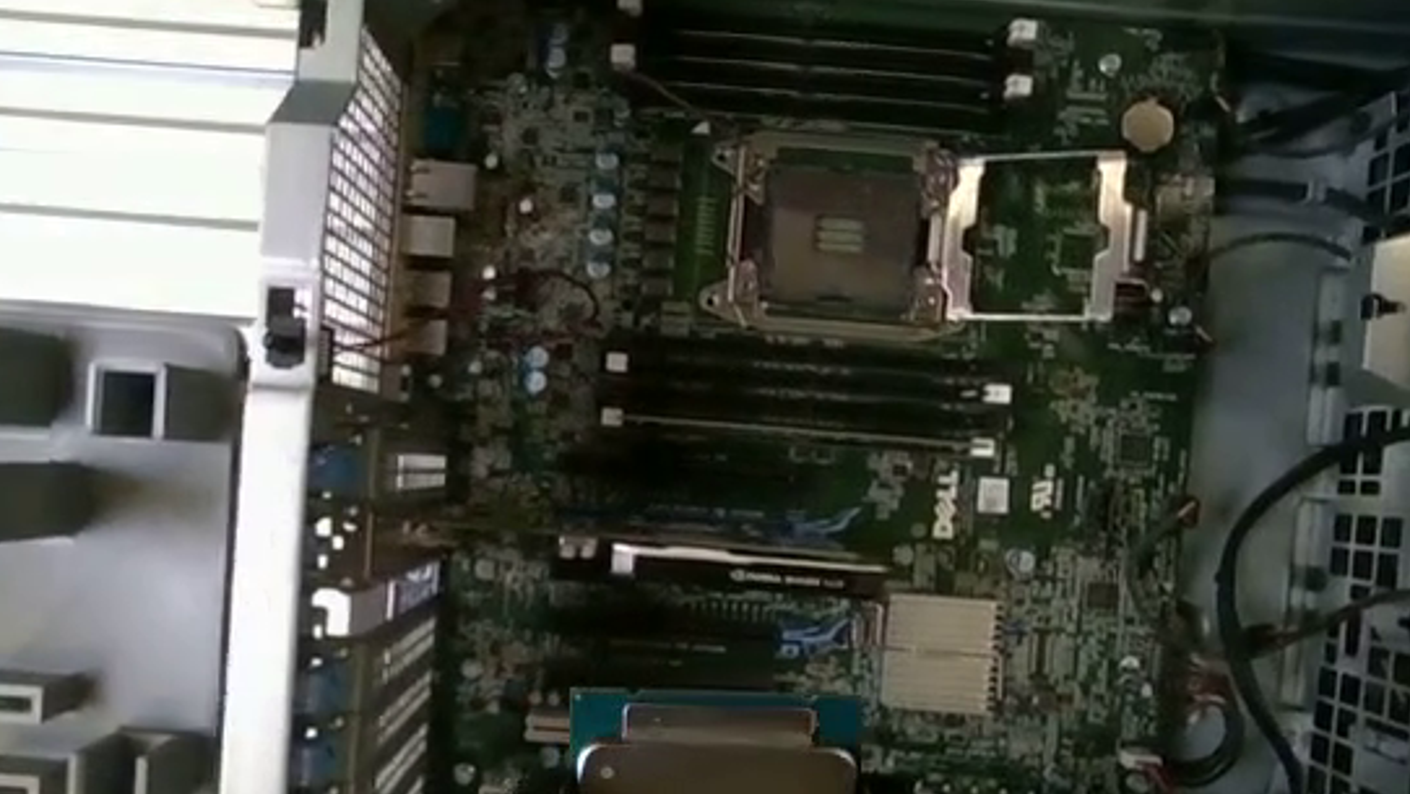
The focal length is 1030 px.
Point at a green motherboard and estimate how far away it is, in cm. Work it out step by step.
Pixel: (877, 363)
Edge pixels: (446, 410), (1190, 410)
Apparent size = 1190 − 446 = 744 px
Actual size ≈ 29.1 cm
Depth = focal length × actual size ÷ apparent size = 1030 × 29.1 ÷ 744 = 40.3 cm
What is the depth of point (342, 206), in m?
0.280
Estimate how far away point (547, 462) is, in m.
0.401
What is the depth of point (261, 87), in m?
0.420
